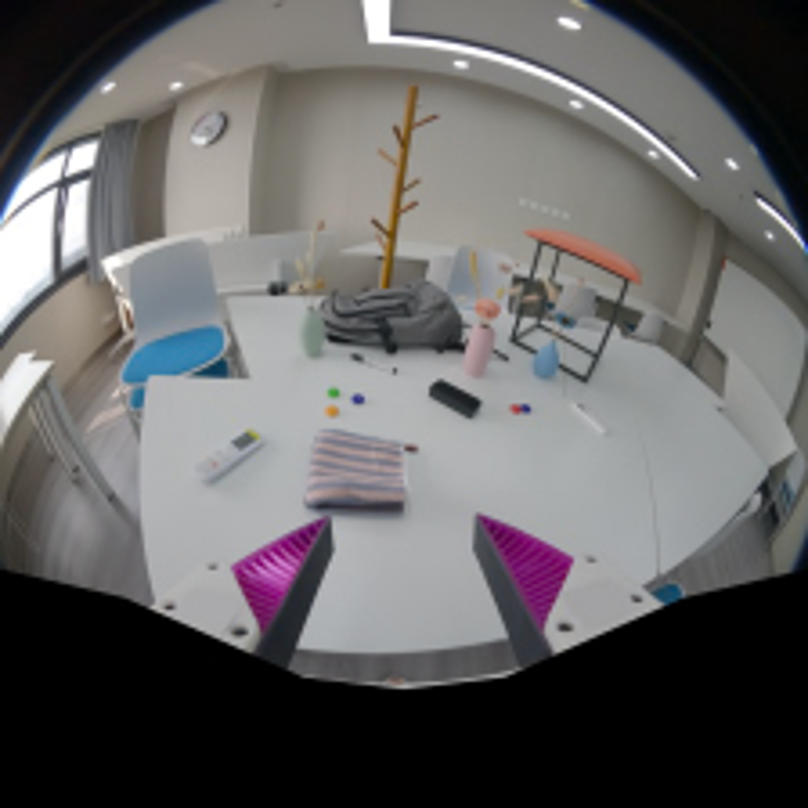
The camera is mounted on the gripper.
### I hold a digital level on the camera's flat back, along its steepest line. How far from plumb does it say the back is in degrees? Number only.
38

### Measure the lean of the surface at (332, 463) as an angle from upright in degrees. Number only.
85

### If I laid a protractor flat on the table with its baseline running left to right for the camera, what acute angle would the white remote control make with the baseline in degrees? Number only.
59

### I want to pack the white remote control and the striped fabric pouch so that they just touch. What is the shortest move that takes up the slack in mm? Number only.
111

